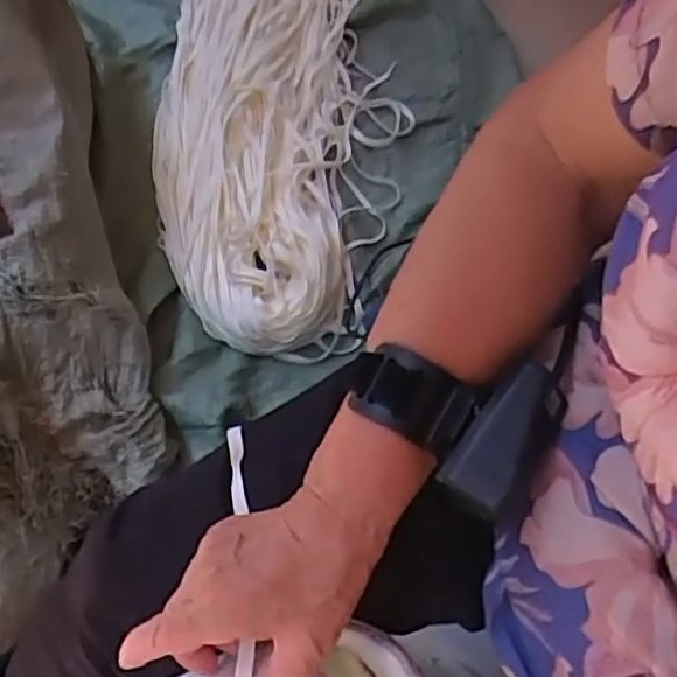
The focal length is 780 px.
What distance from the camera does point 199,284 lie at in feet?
2.789

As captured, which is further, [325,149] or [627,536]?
[325,149]

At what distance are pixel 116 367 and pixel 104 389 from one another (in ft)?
0.084

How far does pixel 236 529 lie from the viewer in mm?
384

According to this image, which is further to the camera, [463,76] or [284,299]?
[463,76]

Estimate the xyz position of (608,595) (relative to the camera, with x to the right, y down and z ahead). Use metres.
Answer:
(0.112, 0.108, 0.333)

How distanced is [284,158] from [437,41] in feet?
0.904

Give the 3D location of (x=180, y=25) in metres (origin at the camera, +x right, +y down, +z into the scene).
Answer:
(-0.208, -0.408, 1.016)

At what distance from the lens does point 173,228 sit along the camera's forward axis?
2.818 feet

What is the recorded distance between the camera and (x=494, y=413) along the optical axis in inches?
13.65

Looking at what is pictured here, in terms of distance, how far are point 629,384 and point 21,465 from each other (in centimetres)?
54.4

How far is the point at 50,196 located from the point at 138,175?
0.755ft

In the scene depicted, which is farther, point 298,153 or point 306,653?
point 298,153

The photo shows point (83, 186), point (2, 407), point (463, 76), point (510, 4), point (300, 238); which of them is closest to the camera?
point (2, 407)

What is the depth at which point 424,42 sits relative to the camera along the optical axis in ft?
3.307

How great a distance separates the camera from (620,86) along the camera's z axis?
301 millimetres

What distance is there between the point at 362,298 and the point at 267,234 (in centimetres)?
12.7

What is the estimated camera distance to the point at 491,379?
369 mm

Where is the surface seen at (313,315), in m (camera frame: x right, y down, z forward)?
(-0.028, -0.023, 0.815)

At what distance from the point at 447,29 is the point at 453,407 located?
0.786 metres

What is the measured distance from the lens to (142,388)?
75.2 centimetres

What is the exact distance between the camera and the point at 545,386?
35.2cm

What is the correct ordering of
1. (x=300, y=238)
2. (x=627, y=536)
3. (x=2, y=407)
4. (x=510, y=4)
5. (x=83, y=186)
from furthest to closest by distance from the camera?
(x=510, y=4) > (x=300, y=238) > (x=83, y=186) > (x=2, y=407) > (x=627, y=536)
